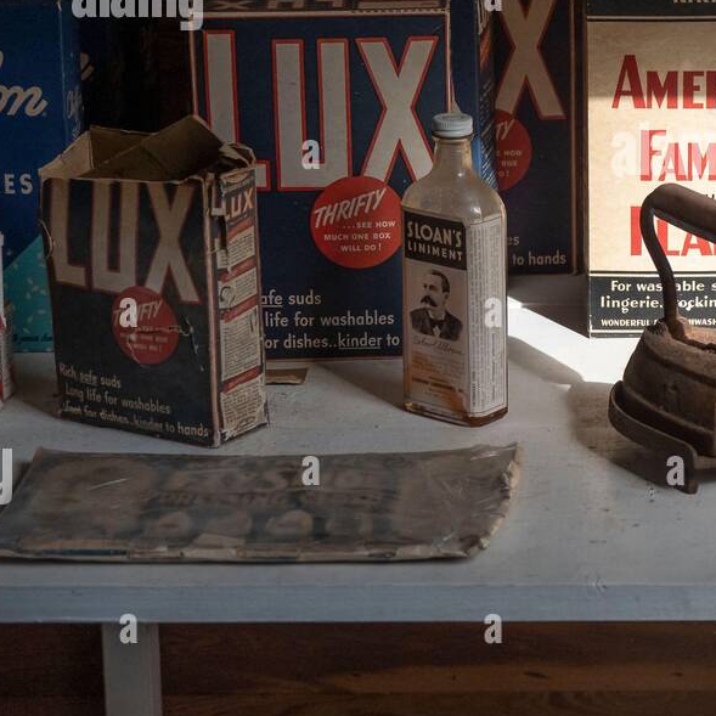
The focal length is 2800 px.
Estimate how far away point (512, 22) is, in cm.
168.2
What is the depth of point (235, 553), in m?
1.367
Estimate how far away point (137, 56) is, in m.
1.677
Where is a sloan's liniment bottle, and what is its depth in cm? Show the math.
Pixel: (454, 287)
Endpoints: (454, 113), (456, 423)
Size in the image = sqrt((456 - 454)^2 + (423 - 113)^2) = 310 px
Physical size: about 16.7 cm
Distance = focal length * physical size / size in the image = 2800 * 16.7 / 310 = 150.8 cm
